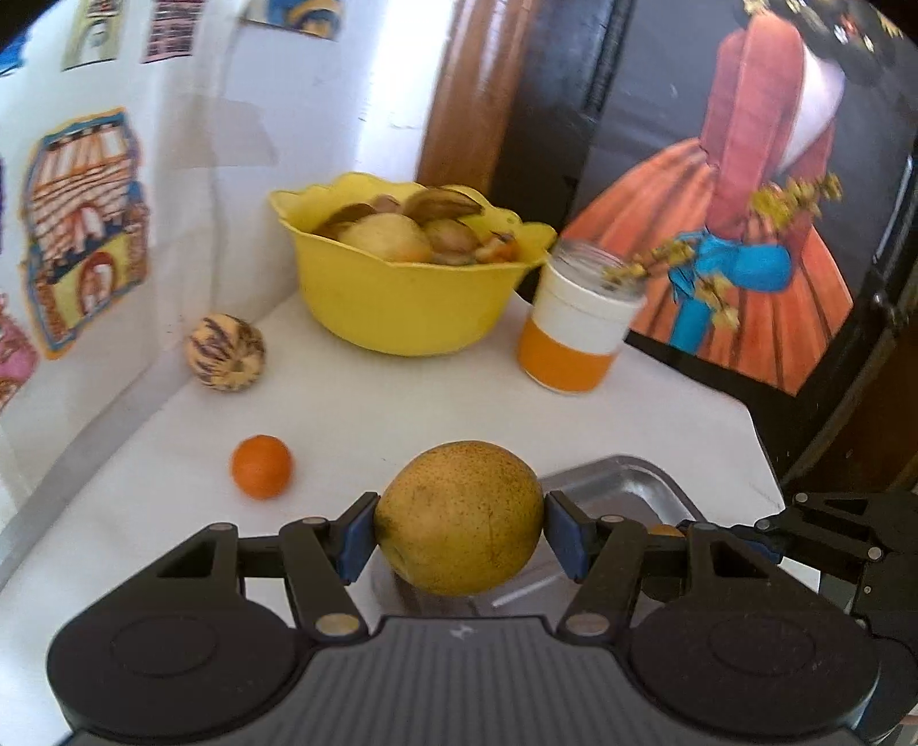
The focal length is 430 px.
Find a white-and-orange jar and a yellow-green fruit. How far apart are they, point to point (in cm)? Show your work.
White-and-orange jar: pixel (581, 317), depth ≈ 29.3 cm
Yellow-green fruit: pixel (460, 516), depth ≈ 12.3 cm
Gap across the image ≈ 12.6 cm
Depth gap = 29.3 - 12.3 = 17.0 cm
Straight-line distance = sqrt(gap across the image^2 + depth gap^2) = sqrt(12.6^2 + 17.0^2) = 21.2 cm
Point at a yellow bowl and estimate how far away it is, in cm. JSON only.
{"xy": [396, 309], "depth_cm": 26.7}
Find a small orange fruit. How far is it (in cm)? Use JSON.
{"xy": [263, 462], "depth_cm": 19.5}
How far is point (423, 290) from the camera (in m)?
0.253
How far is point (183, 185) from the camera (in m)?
0.182
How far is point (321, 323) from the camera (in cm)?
30.8
